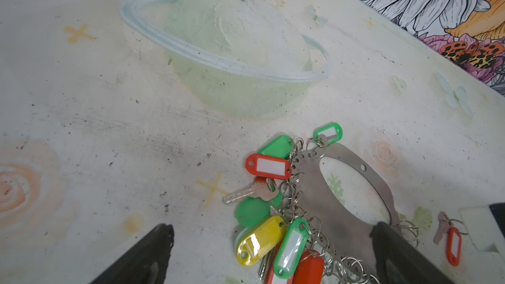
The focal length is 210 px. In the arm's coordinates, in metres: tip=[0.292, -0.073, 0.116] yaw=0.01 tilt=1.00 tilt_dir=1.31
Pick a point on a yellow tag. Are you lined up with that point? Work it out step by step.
Yellow tag: at (260, 242)
Going straight down, the gripper lands at: (222, 235)
Error right in the picture ≈ 0.032 m
Error up in the picture ≈ -0.004 m
Picture right, in the arm's axes = (cos(yaw), sin(yaw)) = (cos(0.01), sin(0.01)) = (1.000, 0.010)
Picture up, in the arm's axes = (-sin(yaw), cos(yaw)) = (-0.010, 1.000)
Move = error right · picture right + error up · picture up = 0.032 · (1.000, 0.010) + (-0.004) · (-0.010, 1.000) = (0.032, -0.004) m
Target = tip + move = (0.292, -0.073) + (0.032, -0.004) = (0.324, -0.077) m
Distance to move = √(0.032² + (-0.004)²) = 0.032 m
Lined up (within 0.02 m)? 0.032 ≥ 0.02, so no
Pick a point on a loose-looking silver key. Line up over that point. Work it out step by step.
Loose-looking silver key: at (262, 188)
Going straight down, the gripper lands at: (222, 235)
Error right in the picture ≈ 0.035 m
Error up in the picture ≈ 0.040 m
Picture right, in the arm's axes = (cos(yaw), sin(yaw)) = (cos(0.01), sin(0.01)) = (1.000, 0.010)
Picture up, in the arm's axes = (-sin(yaw), cos(yaw)) = (-0.010, 1.000)
Move = error right · picture right + error up · picture up = 0.035 · (1.000, 0.010) + 0.040 · (-0.010, 1.000) = (0.035, 0.040) m
Target = tip + move = (0.292, -0.073) + (0.035, 0.040) = (0.327, -0.033) m
Distance to move = √(0.035² + 0.040²) = 0.053 m
Already lined up (within 0.02 m)? 0.053 ≥ 0.02, so no
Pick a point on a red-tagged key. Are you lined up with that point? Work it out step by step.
Red-tagged key: at (264, 166)
Going straight down, the gripper lands at: (222, 235)
Error right in the picture ≈ 0.036 m
Error up in the picture ≈ 0.059 m
Picture right, in the arm's axes = (cos(yaw), sin(yaw)) = (cos(0.01), sin(0.01)) = (1.000, 0.010)
Picture up, in the arm's axes = (-sin(yaw), cos(yaw)) = (-0.010, 1.000)
Move = error right · picture right + error up · picture up = 0.036 · (1.000, 0.010) + 0.059 · (-0.010, 1.000) = (0.035, 0.059) m
Target = tip + move = (0.292, -0.073) + (0.035, 0.059) = (0.327, -0.014) m
Distance to move = √(0.035² + 0.059²) = 0.069 m
Lined up (within 0.02 m)? 0.069 ≥ 0.02, so no
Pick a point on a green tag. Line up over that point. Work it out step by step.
Green tag: at (252, 211)
Going straight down, the gripper lands at: (222, 235)
Error right in the picture ≈ 0.026 m
Error up in the picture ≈ 0.019 m
Picture right, in the arm's axes = (cos(yaw), sin(yaw)) = (cos(0.01), sin(0.01)) = (1.000, 0.010)
Picture up, in the arm's axes = (-sin(yaw), cos(yaw)) = (-0.010, 1.000)
Move = error right · picture right + error up · picture up = 0.026 · (1.000, 0.010) + 0.019 · (-0.010, 1.000) = (0.026, 0.019) m
Target = tip + move = (0.292, -0.073) + (0.026, 0.019) = (0.318, -0.054) m
Distance to move = √(0.026² + 0.019²) = 0.032 m
Already lined up (within 0.02 m)? 0.032 ≥ 0.02, so no
